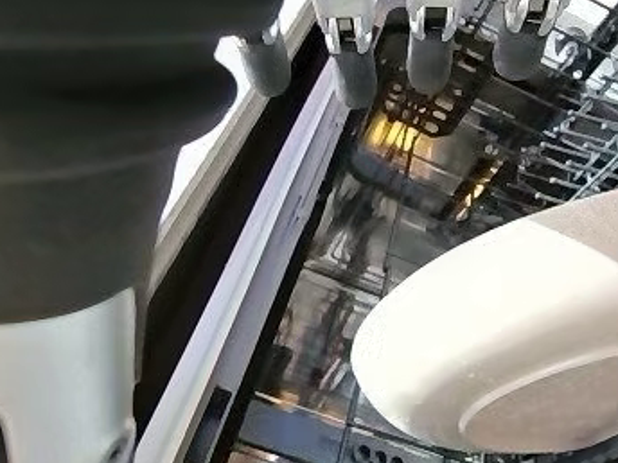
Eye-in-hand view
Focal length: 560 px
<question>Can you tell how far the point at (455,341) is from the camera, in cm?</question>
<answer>It's 16.6 centimeters away.</answer>
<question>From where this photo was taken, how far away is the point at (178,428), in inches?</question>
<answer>8.9 inches.</answer>
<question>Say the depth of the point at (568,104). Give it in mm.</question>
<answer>The point at (568,104) sits about 563 millimeters away.</answer>
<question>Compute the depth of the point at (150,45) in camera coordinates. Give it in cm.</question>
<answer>Estimated at 5.7 centimeters.</answer>
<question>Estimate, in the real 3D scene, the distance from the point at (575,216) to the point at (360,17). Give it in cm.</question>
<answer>About 8.5 centimeters apart.</answer>
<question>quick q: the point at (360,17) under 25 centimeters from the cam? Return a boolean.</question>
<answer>true</answer>
